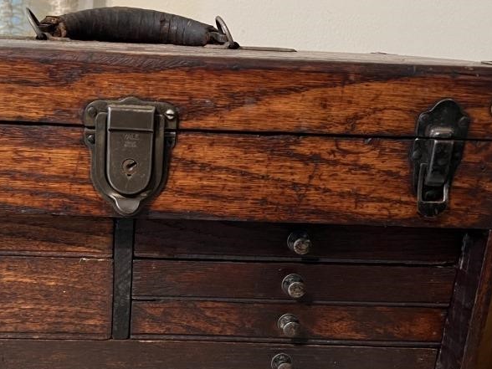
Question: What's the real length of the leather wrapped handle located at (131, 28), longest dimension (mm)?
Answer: Around 151 millimetres, longest side.

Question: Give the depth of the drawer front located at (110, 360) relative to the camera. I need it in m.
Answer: Approximately 0.582 metres.

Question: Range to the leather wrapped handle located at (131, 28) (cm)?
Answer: Its depth is about 62.7 centimetres.

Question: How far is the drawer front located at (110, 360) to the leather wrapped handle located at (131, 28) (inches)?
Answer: 9.9 inches or so.

